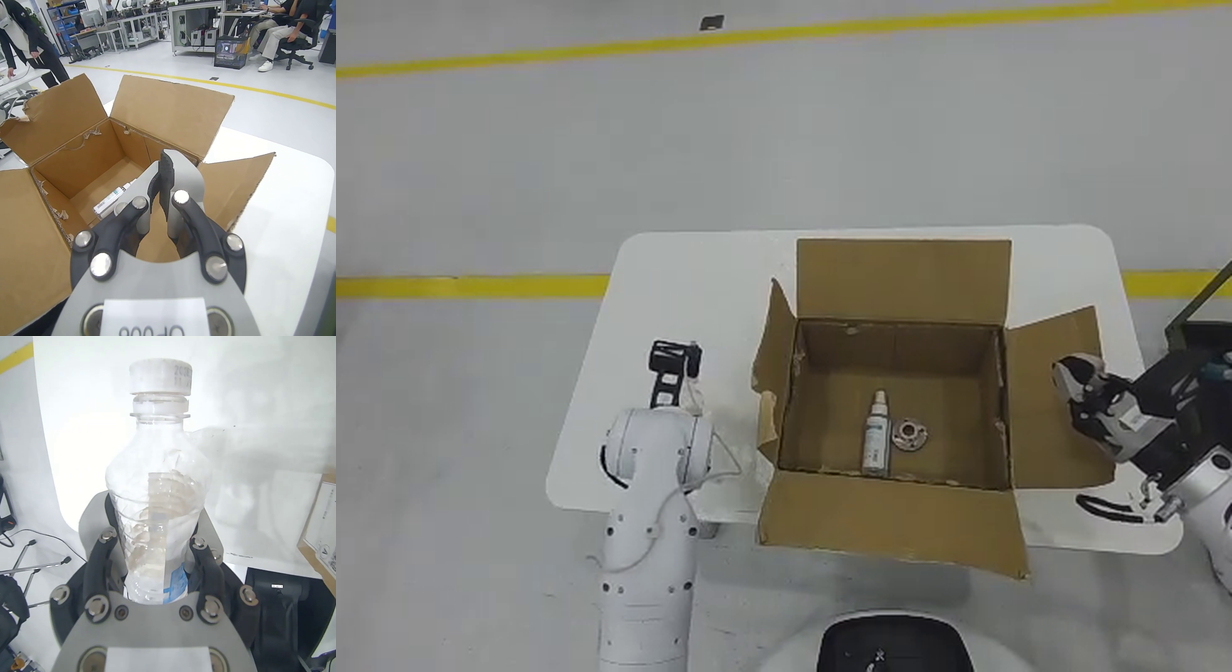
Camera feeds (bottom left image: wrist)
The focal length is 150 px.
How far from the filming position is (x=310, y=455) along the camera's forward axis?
176 millimetres

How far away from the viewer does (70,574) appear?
136.9 cm

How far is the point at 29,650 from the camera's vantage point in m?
2.35

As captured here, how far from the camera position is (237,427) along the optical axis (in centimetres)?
18.6

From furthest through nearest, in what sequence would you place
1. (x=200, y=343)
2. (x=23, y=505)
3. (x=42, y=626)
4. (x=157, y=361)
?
(x=42, y=626) > (x=23, y=505) > (x=200, y=343) > (x=157, y=361)

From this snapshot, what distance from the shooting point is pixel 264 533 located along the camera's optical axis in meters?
0.22

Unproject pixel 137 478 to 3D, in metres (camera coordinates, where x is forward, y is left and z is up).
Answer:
(0.077, 0.016, 0.013)

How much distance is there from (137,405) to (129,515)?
0.192ft

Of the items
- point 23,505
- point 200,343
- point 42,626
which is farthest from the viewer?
point 42,626

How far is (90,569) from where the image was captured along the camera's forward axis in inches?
2.83

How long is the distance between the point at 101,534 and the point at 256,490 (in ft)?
0.64

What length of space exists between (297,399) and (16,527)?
214.8 cm

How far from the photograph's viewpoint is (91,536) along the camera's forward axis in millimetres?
96

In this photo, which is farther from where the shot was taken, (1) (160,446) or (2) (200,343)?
(2) (200,343)

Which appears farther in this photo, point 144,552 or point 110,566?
point 144,552

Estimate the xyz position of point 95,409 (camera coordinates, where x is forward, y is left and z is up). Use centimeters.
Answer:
(22.3, 11.2, 14.7)

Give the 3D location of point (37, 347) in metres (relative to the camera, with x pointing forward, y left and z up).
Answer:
(0.214, 0.221, 0.269)

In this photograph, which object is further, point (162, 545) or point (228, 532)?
point (228, 532)

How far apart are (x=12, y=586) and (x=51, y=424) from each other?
54.66 inches

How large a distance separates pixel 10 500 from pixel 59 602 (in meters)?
1.96

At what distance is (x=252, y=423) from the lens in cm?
18.1

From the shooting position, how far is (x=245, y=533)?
225mm

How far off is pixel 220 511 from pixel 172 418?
0.17 metres
